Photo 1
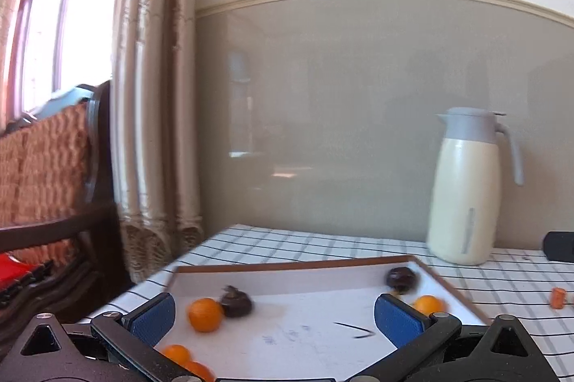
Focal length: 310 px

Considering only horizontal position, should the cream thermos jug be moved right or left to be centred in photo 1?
left
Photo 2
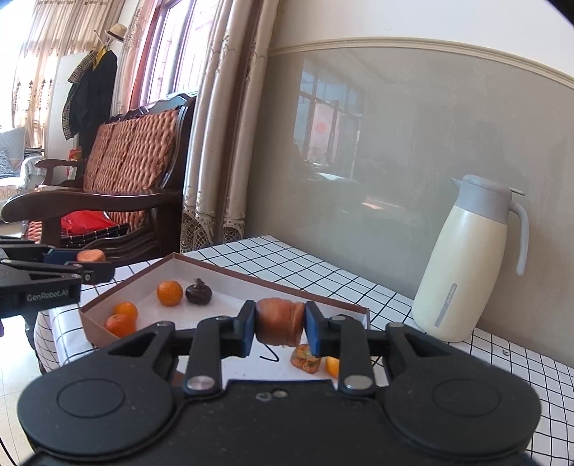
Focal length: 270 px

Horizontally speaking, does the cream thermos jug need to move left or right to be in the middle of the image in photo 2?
left
